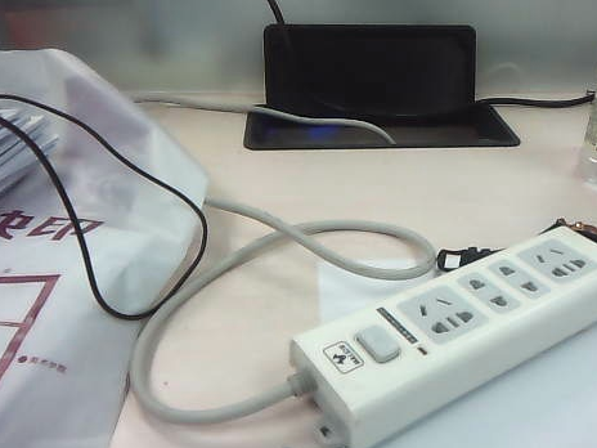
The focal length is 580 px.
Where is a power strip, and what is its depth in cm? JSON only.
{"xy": [389, 362], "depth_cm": 26.6}
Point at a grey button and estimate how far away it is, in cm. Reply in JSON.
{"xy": [375, 339], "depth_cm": 27.5}
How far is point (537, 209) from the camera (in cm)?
45.8
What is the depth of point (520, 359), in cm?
30.4
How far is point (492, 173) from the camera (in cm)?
51.0
